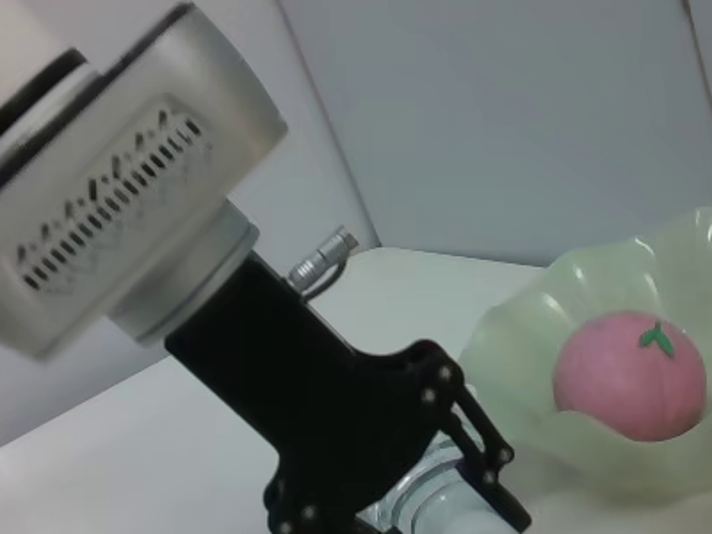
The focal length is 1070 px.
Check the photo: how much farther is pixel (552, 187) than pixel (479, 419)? 31.1 cm
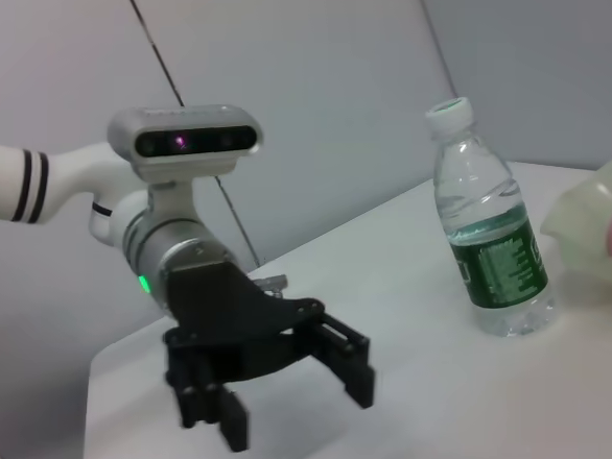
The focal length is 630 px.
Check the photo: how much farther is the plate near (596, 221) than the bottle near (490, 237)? 7.0 cm
